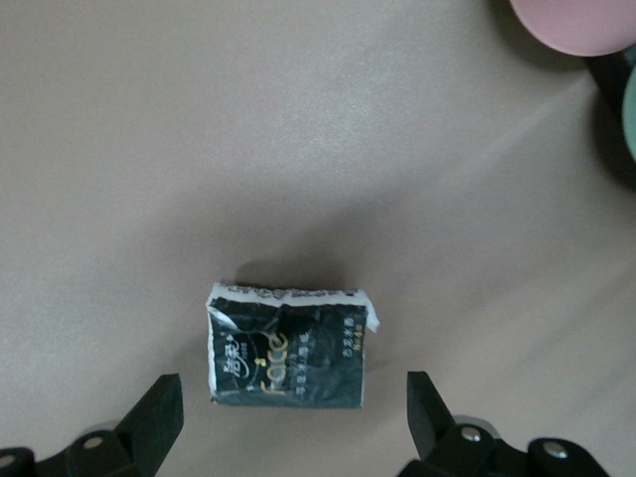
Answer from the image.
In the end effector's frame, what displacement reaches the black wrapper at (287, 346)? Left: 4 mm / up: 9 mm / forward: 16 mm
